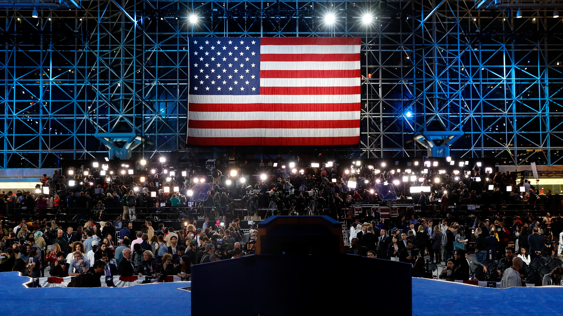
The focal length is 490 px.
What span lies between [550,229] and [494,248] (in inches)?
140

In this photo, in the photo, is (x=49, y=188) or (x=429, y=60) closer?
(x=49, y=188)

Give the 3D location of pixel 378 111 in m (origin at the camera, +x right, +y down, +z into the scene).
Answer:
(5.24, -2.56, 26.33)

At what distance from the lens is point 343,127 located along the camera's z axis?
23094 mm

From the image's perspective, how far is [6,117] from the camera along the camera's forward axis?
979 inches

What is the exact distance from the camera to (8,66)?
2509cm

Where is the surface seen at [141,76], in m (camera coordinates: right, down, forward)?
(-7.19, -4.22, 24.94)

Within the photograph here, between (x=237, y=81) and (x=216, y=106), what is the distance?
156 centimetres

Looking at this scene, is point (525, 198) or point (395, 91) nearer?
point (525, 198)

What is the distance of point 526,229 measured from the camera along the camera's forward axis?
11.6 metres

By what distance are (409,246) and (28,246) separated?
7782mm

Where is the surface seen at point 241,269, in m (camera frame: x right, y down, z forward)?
(-0.29, 0.82, 3.54)

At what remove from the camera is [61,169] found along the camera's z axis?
22.1m

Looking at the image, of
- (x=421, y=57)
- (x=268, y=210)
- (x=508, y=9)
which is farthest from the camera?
(x=421, y=57)

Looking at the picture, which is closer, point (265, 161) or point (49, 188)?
point (49, 188)

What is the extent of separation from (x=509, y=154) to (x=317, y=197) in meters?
13.8

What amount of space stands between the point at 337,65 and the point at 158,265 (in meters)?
16.7

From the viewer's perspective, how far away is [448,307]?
437cm

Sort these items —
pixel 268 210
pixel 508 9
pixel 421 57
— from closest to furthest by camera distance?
pixel 268 210
pixel 508 9
pixel 421 57

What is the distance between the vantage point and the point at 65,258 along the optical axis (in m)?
9.12

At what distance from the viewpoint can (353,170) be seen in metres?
21.9

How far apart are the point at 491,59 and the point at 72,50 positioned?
22.3 meters

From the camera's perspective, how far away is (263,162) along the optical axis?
22.7 meters
